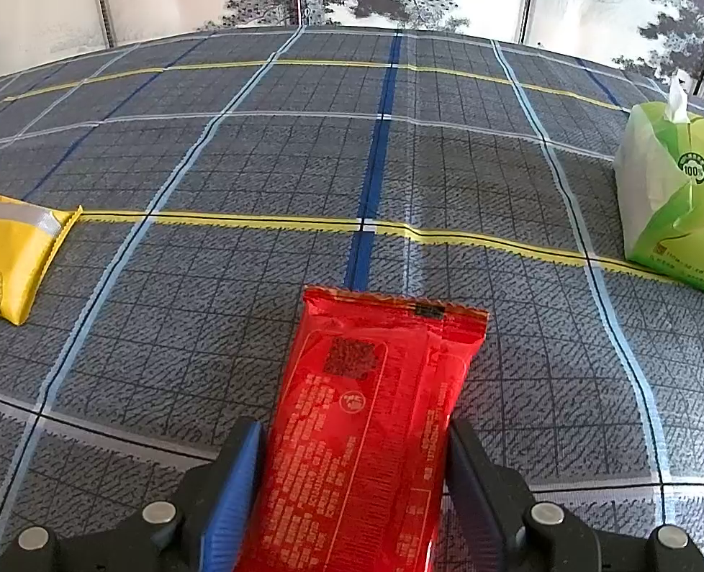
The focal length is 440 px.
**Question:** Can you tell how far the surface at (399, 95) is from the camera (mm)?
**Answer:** 288 millimetres

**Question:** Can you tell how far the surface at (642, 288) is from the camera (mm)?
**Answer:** 167 millimetres

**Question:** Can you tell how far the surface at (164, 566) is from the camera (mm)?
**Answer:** 59 millimetres

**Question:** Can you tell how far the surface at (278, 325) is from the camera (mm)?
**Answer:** 151 millimetres

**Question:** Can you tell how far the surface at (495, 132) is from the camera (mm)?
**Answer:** 256 millimetres

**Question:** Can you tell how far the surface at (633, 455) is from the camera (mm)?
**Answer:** 114 millimetres

